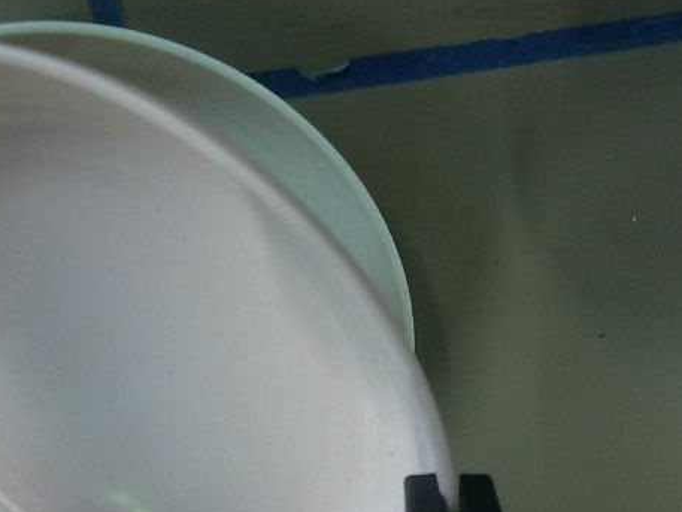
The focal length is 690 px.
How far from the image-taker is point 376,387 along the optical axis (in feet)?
0.573

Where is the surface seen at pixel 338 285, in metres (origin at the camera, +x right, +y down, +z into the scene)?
(-0.001, 0.007, 0.173)

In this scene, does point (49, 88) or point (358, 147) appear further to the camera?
point (358, 147)

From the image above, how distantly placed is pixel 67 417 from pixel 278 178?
103 millimetres

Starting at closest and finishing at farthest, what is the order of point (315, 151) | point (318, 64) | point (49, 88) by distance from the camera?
point (49, 88), point (315, 151), point (318, 64)

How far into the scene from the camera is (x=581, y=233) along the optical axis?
9.84 inches

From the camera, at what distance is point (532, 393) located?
0.873 ft

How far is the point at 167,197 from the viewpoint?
0.647 feet

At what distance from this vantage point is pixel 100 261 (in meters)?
0.210

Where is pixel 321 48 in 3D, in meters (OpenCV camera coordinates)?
(-0.006, -0.068, 0.228)

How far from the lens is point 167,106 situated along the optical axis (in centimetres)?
20.8

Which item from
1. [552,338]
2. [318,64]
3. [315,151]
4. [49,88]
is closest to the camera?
[49,88]

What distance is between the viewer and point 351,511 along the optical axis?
7.62 inches

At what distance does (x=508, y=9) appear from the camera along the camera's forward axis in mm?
229

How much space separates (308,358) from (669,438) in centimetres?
17.4

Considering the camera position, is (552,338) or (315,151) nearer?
(315,151)

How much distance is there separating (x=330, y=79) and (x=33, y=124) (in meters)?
0.091

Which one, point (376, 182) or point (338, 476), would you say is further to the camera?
point (376, 182)

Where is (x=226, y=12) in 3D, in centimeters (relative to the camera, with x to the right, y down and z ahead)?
(-3.6, -7.7, 22.4)

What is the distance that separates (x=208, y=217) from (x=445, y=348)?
4.30 inches

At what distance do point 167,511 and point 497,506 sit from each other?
0.424 ft

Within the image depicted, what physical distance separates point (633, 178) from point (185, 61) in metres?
0.159

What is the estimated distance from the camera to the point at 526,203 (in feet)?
0.807
